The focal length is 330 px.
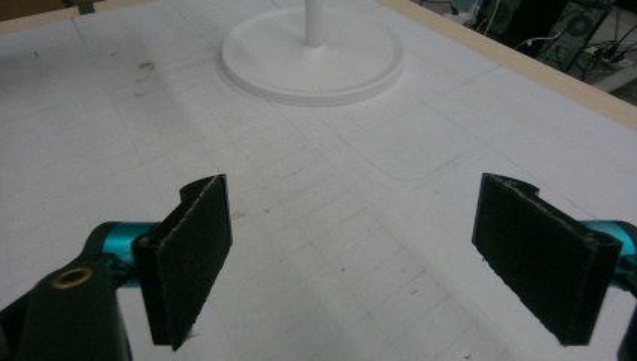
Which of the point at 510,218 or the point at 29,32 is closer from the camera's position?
the point at 510,218

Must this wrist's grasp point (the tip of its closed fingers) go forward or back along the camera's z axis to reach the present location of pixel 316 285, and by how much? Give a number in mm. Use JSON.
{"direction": "forward", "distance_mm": 84}

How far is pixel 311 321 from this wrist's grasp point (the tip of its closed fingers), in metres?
0.101

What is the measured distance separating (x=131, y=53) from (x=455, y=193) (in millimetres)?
379

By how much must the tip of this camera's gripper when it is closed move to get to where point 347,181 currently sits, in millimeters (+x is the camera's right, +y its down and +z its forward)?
(14, -6, 140)

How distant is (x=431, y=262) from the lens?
0.207 meters

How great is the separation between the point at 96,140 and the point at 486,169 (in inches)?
12.86

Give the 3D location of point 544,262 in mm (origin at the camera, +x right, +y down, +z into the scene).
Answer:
(52, 19, 74)

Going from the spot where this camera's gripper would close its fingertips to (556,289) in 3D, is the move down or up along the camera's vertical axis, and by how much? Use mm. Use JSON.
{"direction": "down", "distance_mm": 18}

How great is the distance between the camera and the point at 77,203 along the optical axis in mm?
235

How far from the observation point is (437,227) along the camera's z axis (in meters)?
0.224

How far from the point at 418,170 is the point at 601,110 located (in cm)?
21.5

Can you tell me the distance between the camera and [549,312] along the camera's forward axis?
74mm

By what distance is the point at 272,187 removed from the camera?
247 millimetres

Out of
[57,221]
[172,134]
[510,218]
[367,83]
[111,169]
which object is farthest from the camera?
[367,83]

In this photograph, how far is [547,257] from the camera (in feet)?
0.241

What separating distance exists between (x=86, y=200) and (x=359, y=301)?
0.206 m

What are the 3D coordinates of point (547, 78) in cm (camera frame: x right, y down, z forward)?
(25.2, -11.1, 35.5)

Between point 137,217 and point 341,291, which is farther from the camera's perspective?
point 137,217

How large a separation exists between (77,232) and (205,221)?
0.633 ft

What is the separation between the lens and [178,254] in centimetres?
6.9

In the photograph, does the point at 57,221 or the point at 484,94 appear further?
the point at 484,94

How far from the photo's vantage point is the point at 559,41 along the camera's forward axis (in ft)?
4.457

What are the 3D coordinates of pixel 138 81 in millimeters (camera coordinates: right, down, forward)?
(-186, -102, 338)

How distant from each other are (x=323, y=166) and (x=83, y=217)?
0.580 feet

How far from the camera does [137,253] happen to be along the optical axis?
0.063 meters

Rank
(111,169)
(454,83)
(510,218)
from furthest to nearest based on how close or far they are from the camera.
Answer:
(454,83)
(111,169)
(510,218)
